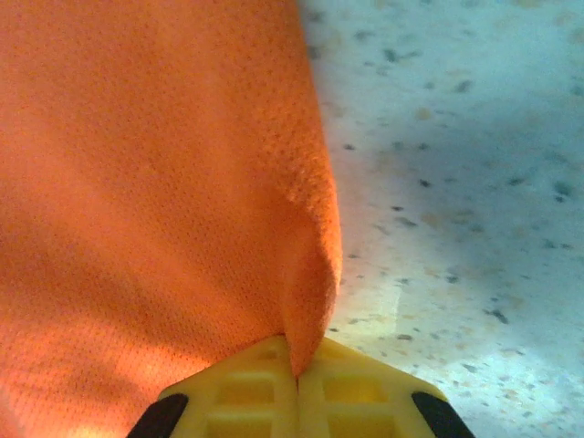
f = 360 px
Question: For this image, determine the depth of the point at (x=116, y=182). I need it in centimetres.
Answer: Roughly 7.6 centimetres from the viewpoint.

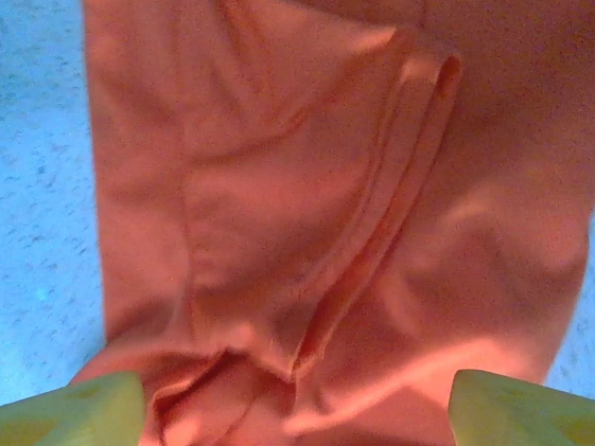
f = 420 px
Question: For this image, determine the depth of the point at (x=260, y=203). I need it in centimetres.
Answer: Roughly 18.4 centimetres from the viewpoint.

